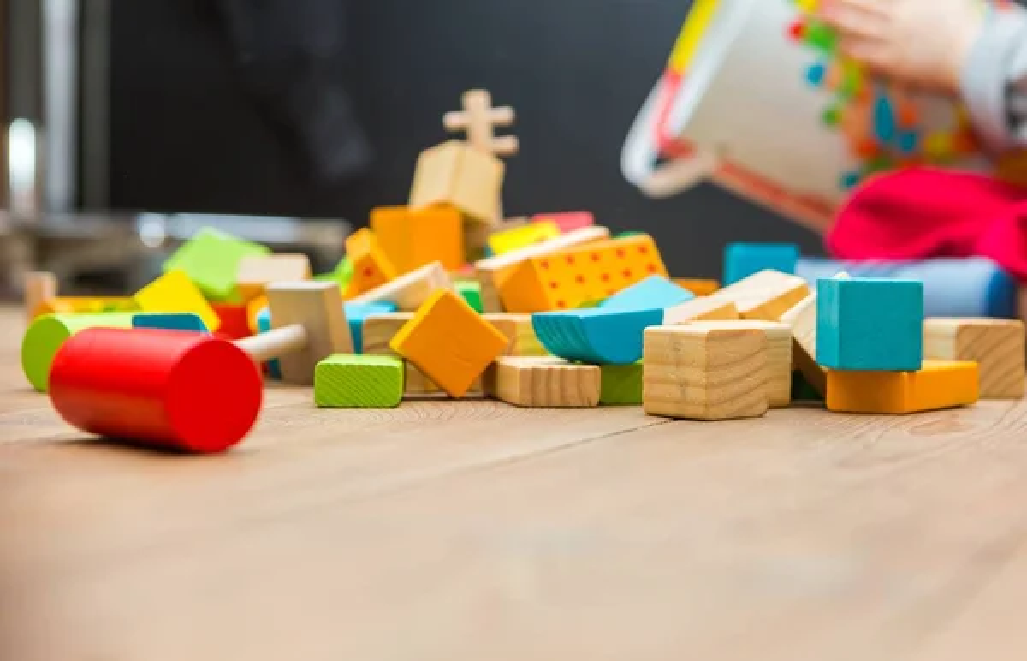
Q: the red cylinder block at 156,387 or the orange block with dots at 581,274 nearer to camera
A: red cylinder block
Q: the green cube block at 214,261 or the wooden cube at 704,372 nearer to camera
A: wooden cube
Q: the point at 694,360 or the point at 666,204 nearer to camera
A: point at 694,360
Q: the point at 658,172 or the point at 983,125 nearer to camera
A: point at 983,125
Q: Find the real distance, not the image one, between the green cube block at 214,261 and the orange block with dots at 581,274. Use centimetres. Digits only.
A: 18.6
